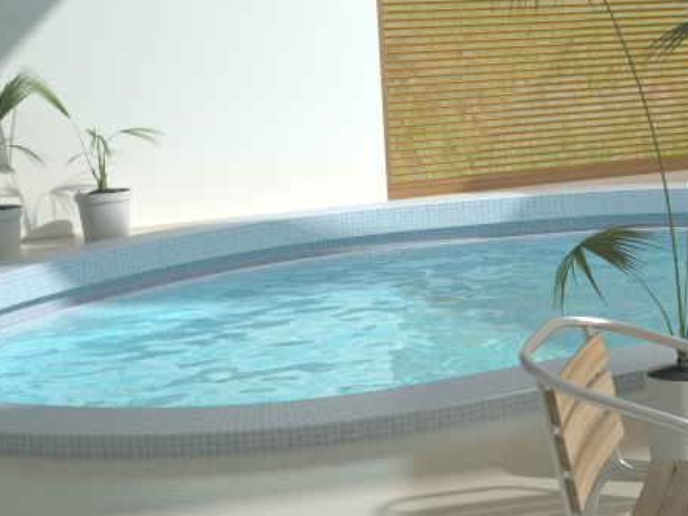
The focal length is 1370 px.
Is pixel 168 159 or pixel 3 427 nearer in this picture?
pixel 3 427

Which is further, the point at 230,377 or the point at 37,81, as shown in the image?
the point at 37,81

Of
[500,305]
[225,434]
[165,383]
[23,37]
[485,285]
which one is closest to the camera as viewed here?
[225,434]

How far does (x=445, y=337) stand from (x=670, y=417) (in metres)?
4.94

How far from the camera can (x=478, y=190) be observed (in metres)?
12.0

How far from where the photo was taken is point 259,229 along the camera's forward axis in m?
10.2

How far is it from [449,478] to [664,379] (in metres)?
0.75

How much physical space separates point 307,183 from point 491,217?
1.53m

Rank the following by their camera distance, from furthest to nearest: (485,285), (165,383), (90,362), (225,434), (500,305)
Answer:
(485,285), (500,305), (90,362), (165,383), (225,434)

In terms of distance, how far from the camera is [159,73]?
35.1 feet

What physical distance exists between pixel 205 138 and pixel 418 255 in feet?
6.41

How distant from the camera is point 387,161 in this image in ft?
38.3

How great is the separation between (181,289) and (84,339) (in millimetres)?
1516

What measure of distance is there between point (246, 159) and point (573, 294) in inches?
138

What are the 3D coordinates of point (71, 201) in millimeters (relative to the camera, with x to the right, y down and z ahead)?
(-2044, -421, 10569)

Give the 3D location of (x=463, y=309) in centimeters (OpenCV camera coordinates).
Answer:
(72, 31, 822)

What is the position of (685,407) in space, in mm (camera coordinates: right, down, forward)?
(1023, 446, 4020)

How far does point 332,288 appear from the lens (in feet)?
30.2

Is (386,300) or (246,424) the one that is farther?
(386,300)

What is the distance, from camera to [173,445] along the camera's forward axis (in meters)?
4.73

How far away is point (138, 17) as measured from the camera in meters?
10.6

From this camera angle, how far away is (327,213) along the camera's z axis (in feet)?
34.5

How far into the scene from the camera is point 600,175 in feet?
40.9
